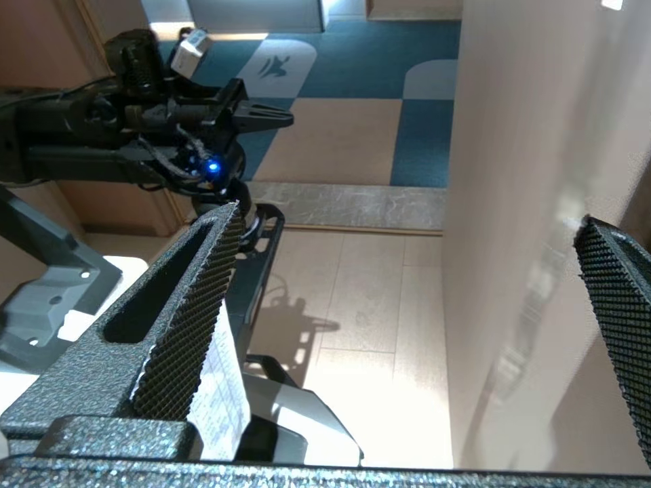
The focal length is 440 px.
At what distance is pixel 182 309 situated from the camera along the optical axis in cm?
8.9

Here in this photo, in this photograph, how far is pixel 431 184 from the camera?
1.58 meters

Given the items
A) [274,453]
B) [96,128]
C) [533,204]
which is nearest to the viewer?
[533,204]

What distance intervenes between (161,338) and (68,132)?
65.7 cm

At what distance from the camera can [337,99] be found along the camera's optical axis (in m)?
2.17

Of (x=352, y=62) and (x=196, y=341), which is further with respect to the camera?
(x=352, y=62)

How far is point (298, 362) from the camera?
3.778 feet

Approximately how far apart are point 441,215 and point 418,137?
1.752ft

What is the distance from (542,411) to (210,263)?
0.29 metres

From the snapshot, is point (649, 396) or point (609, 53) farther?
point (609, 53)

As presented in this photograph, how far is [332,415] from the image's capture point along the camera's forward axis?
2.555 feet

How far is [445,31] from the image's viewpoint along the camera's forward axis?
264.2 cm

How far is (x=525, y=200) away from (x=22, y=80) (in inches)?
49.61

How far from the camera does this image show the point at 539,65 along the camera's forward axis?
32.3 centimetres

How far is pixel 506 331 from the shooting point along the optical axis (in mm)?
423

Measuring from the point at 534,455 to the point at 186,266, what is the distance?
332 mm

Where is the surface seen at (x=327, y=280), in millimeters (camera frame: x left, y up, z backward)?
(-9, -112, -1332)

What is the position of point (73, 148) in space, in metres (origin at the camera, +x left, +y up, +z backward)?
(0.347, 0.132, -0.641)

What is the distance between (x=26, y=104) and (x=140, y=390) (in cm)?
69.7

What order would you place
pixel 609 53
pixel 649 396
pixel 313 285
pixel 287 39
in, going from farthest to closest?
1. pixel 287 39
2. pixel 313 285
3. pixel 609 53
4. pixel 649 396

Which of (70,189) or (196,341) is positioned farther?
(70,189)

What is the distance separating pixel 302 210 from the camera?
5.152 ft

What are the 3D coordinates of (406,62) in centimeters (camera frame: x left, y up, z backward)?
(-44.6, 99.7, -237.7)
